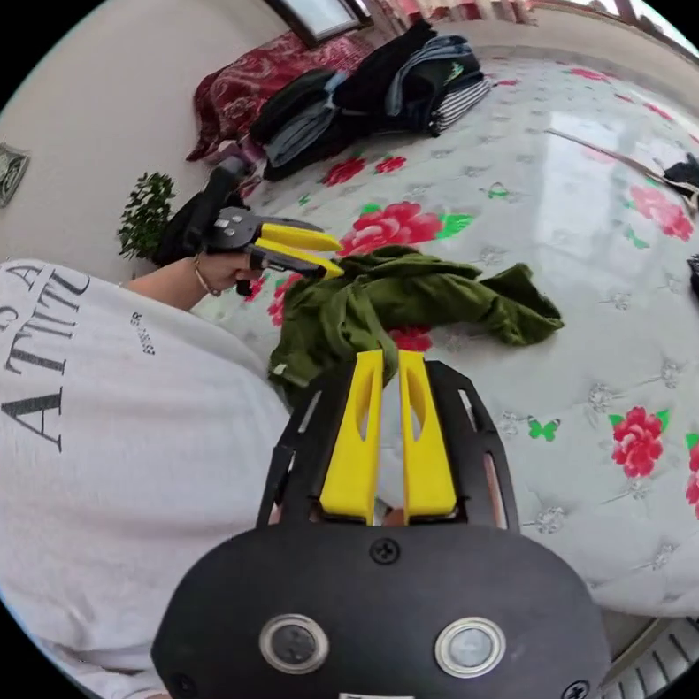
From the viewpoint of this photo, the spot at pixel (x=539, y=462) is 22 cm away.
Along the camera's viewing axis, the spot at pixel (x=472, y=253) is 36 cm out.
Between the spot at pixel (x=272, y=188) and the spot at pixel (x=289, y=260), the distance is 92 cm.
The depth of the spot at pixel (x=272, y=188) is 93 cm.
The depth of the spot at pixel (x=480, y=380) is 30 cm.
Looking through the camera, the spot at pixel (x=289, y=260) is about 28 cm away.
